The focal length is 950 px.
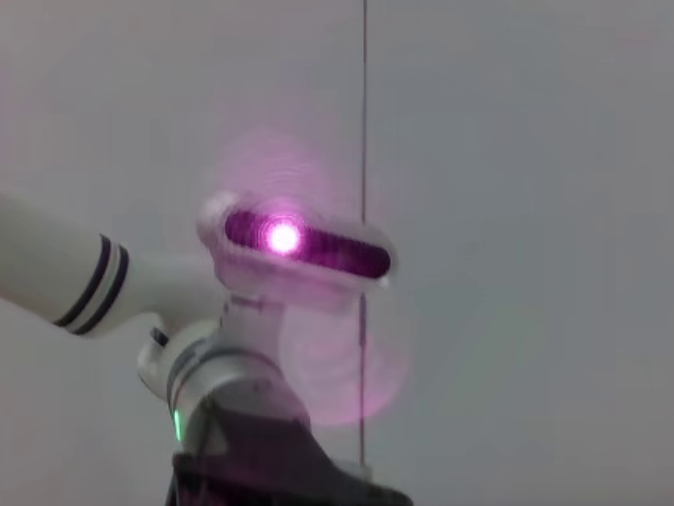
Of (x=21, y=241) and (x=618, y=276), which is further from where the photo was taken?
(x=618, y=276)

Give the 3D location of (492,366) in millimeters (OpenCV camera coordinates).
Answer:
(142, 104, 874)

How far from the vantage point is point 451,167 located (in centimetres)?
85.1

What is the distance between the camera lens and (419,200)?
85.2 centimetres

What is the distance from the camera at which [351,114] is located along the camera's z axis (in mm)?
834

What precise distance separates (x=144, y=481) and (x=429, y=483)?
26.0 centimetres

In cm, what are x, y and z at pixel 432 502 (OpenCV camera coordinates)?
(8.8, 23.0, 87.6)

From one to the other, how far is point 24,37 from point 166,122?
13.3 centimetres

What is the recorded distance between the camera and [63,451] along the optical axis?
2.771 ft

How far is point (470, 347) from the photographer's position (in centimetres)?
87.1

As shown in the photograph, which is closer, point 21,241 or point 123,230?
point 21,241

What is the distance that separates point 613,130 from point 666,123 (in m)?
0.050

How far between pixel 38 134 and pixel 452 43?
14.27 inches

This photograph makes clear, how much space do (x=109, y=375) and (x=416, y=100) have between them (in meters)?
0.365

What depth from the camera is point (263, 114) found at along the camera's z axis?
827 mm

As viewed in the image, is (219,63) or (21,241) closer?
(21,241)

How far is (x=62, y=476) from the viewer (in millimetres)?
845

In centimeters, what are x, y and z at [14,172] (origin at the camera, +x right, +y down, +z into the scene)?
(-27.3, -6.8, 81.3)

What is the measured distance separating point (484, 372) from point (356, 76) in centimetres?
29.1

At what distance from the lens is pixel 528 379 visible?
879mm

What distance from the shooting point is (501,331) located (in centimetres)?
87.3
